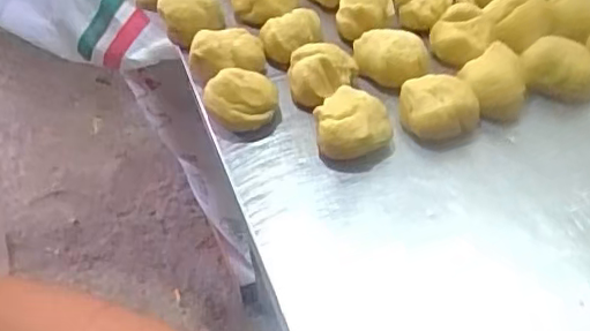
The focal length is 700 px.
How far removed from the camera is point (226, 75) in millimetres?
425

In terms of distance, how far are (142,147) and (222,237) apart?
1.090 feet

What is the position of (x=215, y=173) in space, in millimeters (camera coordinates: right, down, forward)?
(-127, 13, 1120)

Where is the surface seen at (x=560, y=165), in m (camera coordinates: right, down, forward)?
(0.152, 0.000, 0.393)

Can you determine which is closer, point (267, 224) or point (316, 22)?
point (267, 224)

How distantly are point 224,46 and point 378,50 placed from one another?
3.90 inches

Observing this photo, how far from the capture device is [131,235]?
1401 millimetres

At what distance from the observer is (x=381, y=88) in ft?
1.453

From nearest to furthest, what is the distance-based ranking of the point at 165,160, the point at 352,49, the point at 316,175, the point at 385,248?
the point at 385,248 → the point at 316,175 → the point at 352,49 → the point at 165,160

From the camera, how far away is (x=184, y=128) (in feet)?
3.325

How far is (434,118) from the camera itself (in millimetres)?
402

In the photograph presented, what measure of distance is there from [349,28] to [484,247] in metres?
0.193

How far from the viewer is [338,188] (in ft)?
1.289

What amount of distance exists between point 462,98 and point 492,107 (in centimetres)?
2.7

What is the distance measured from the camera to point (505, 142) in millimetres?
411

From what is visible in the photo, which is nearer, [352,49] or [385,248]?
[385,248]

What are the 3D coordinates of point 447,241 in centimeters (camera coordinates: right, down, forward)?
(8.0, 4.0, 36.3)

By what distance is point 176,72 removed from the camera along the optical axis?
2.974ft

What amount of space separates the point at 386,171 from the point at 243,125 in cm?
9.2

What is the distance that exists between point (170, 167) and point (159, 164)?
24 millimetres

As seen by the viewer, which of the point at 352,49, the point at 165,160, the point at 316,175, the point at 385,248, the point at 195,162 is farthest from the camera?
the point at 165,160

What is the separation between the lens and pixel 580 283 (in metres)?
0.341
